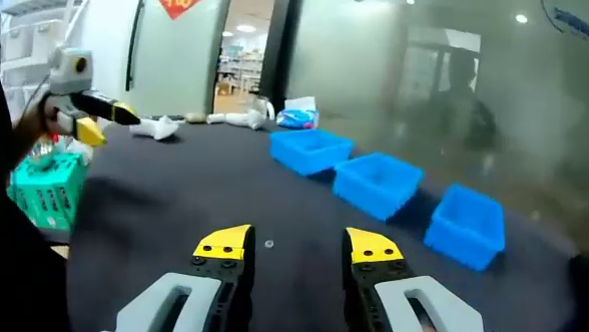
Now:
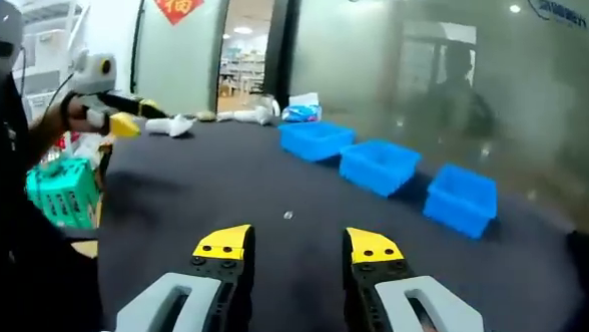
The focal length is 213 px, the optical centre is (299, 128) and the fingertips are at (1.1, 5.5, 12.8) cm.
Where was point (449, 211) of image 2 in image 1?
[452, 241]
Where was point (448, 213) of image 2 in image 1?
[451, 244]
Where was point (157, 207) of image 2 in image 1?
[137, 216]
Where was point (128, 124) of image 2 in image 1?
[94, 131]
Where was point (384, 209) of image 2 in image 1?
[381, 229]
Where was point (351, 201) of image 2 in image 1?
[346, 219]
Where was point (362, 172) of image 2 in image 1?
[357, 192]
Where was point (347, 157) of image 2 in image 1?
[341, 174]
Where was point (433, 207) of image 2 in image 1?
[435, 236]
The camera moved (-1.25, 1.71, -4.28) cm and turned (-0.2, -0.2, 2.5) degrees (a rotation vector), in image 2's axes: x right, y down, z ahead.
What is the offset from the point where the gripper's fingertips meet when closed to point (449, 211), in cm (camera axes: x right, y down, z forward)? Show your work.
Same point in image 1: (452, 241)
Lens distortion: too large to triangulate
Depth ≈ 23.9 cm
Right of the camera ≈ 22.1 cm
Down from the camera ≈ 12.1 cm
Offset = (right, down, depth) − fingertips = (22.1, 12.1, 23.9) − (1.1, 5.5, 12.8) = (21.0, 6.6, 11.1) cm
Between the fingers? no
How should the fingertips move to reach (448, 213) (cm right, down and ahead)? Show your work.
Same point in image 1: (451, 244)
Lens distortion: too large to triangulate
Depth ≈ 24.1 cm
Right of the camera ≈ 22.1 cm
Down from the camera ≈ 12.5 cm
Offset = (right, down, depth) − fingertips = (22.1, 12.5, 24.1) − (1.1, 5.5, 12.8) = (21.0, 7.0, 11.3) cm
Between the fingers? no
